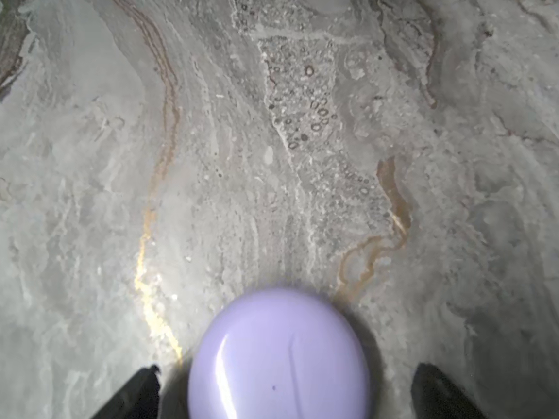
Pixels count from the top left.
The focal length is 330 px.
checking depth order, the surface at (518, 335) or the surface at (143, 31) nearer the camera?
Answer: the surface at (518, 335)
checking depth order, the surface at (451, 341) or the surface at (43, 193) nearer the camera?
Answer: the surface at (451, 341)
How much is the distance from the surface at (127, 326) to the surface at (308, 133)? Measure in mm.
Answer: approx. 93 mm
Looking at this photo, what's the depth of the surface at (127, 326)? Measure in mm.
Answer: approx. 112 mm
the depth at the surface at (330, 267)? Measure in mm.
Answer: approx. 113 mm
